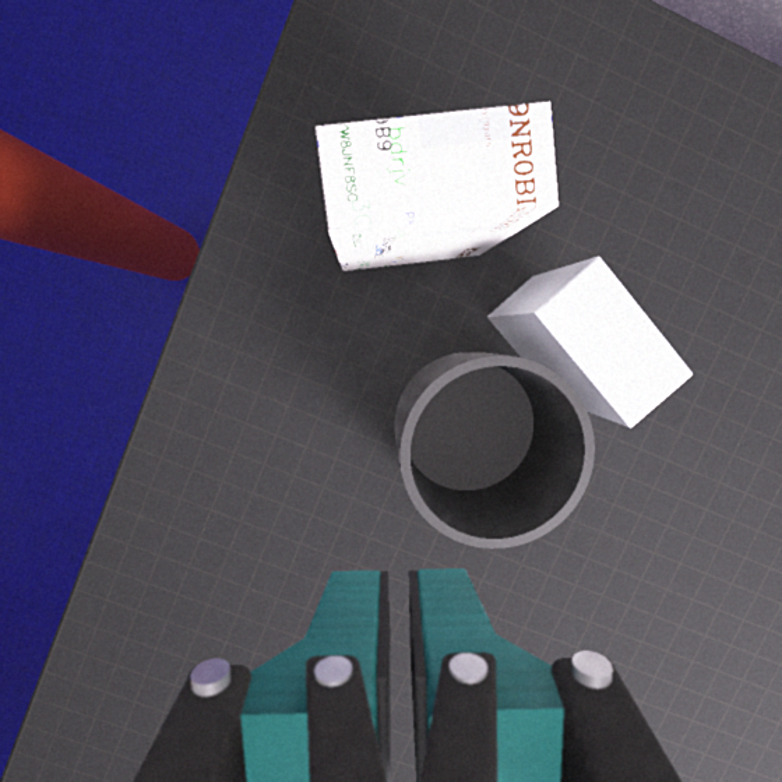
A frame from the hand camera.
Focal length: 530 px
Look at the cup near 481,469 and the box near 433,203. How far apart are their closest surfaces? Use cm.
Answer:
5.4 centimetres
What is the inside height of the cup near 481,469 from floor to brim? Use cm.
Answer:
7.2 centimetres
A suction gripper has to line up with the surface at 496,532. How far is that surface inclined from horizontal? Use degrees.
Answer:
88 deg
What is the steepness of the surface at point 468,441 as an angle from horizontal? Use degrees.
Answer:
0 deg
